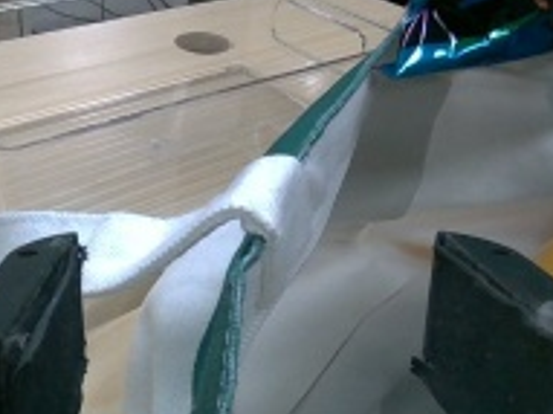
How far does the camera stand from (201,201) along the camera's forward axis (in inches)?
13.87

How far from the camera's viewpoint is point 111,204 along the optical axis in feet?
1.09

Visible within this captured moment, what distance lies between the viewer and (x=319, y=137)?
0.14 metres

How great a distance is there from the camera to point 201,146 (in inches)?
14.09

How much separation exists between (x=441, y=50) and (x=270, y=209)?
0.09 metres

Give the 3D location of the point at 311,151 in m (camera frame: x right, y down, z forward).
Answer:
(0.007, -0.011, 0.131)

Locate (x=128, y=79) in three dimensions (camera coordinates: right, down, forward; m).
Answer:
(-0.112, -0.096, 0.467)

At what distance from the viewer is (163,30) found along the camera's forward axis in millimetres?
551

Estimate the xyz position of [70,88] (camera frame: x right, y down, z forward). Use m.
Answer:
(-0.149, -0.086, 0.443)

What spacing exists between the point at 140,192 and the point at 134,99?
4.67 inches

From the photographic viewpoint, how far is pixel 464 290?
9.1 cm

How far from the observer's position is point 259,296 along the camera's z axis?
0.10 metres

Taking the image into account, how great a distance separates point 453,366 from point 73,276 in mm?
57

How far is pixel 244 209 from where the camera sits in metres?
0.10

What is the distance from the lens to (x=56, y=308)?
79mm
